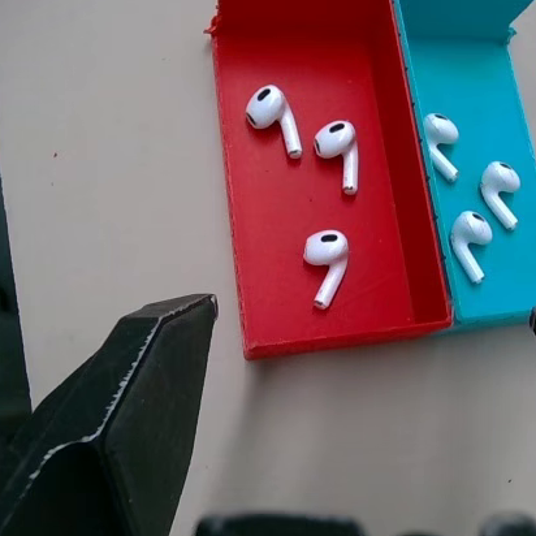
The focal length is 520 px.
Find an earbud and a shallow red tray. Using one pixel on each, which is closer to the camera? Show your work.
Earbud: at (267, 106), depth ≈ 20.7 cm
Shallow red tray: at (316, 38), depth ≈ 23.1 cm
Depths: 20.7 < 23.1
Answer: earbud
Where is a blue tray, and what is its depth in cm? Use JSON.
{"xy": [455, 31], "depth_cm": 24.7}
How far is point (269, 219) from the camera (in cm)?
20.8
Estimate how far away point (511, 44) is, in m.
0.261
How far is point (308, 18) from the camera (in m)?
0.222
